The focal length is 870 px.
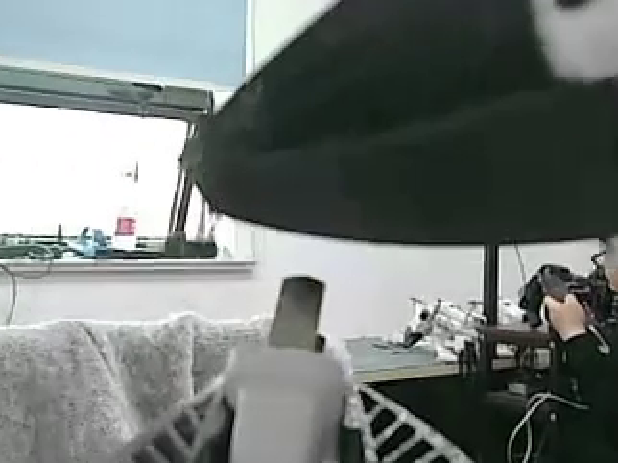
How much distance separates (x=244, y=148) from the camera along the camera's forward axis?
135mm

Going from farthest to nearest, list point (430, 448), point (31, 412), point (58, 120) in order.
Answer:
point (58, 120) → point (31, 412) → point (430, 448)

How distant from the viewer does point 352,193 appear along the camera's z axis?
128 mm

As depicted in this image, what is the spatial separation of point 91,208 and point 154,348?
1.973 meters

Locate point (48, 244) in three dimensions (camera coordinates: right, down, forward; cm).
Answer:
(-67.1, 3.5, 223.4)

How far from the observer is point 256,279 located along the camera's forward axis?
257.1 cm

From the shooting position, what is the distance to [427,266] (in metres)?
2.915

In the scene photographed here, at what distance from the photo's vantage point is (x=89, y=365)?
38.9cm

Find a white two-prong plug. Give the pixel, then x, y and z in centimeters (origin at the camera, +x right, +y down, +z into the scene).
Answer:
[273,442], at (-0.5, 2.8, 11.7)

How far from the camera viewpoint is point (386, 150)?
0.124 metres

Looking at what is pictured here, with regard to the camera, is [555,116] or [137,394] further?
[137,394]

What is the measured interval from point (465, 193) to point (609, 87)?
0.024 meters

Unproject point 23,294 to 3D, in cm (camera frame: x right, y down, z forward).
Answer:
(-72.6, 16.1, 220.8)

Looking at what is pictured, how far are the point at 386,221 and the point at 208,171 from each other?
0.030 meters

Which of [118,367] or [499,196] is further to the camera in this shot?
[118,367]

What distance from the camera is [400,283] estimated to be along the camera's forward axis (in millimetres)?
2854

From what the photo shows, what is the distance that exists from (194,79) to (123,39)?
225 mm

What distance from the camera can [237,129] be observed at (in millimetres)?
141
